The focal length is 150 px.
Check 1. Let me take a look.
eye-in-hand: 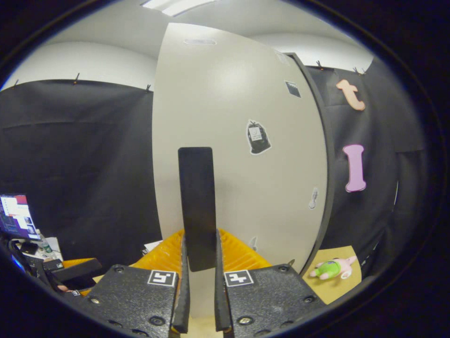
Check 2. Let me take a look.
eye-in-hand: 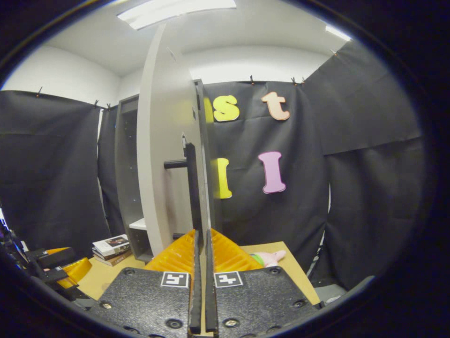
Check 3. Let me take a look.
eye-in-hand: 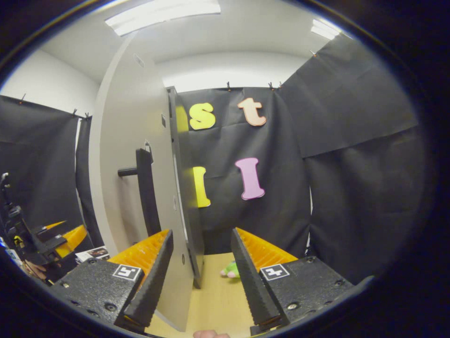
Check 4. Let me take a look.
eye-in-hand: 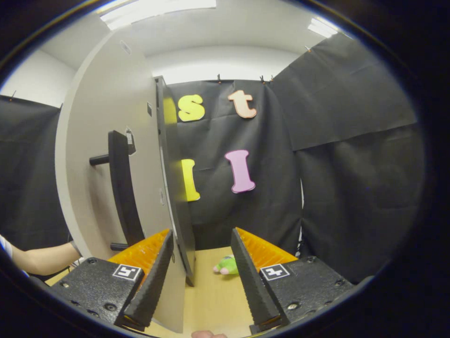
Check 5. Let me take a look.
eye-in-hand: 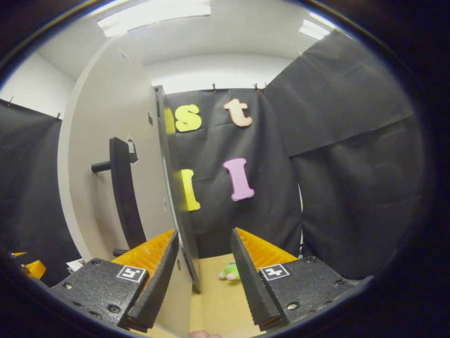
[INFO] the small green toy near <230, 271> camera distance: 488 mm
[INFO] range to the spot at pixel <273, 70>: 1153 mm
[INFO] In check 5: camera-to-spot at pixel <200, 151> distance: 975 mm
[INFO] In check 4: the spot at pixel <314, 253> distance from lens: 779 mm
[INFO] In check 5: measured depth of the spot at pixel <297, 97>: 772 mm
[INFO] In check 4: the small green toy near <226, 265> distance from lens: 499 mm
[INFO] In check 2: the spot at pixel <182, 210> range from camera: 190 mm
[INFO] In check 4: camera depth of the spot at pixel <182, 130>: 957 mm
